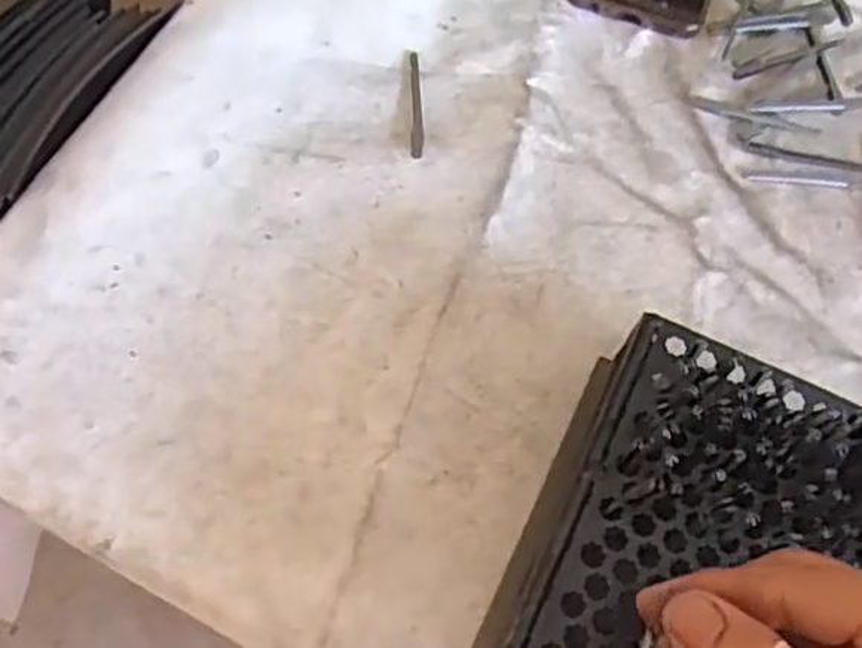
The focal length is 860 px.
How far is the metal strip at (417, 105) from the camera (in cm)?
43.8
